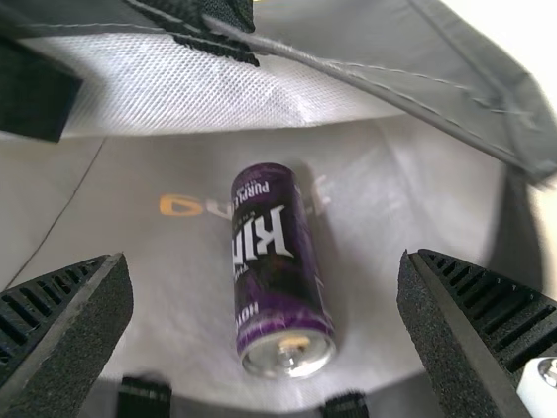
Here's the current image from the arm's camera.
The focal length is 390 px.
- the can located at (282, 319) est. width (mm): 51
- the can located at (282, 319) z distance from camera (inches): 8.2
